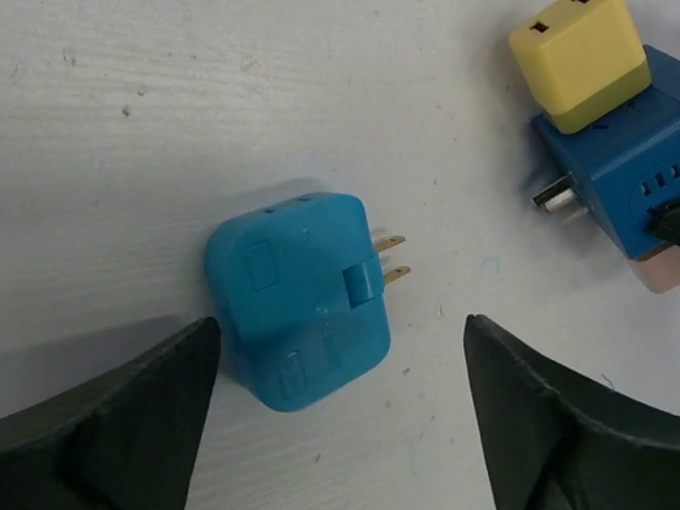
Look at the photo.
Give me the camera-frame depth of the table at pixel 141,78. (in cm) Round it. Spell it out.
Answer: Fourteen centimetres
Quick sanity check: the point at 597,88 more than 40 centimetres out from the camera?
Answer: Nope
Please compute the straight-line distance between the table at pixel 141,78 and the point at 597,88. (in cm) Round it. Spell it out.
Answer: Seventeen centimetres
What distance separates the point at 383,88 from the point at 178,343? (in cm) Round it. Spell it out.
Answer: Twelve centimetres
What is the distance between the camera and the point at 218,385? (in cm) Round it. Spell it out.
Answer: Seventeen centimetres
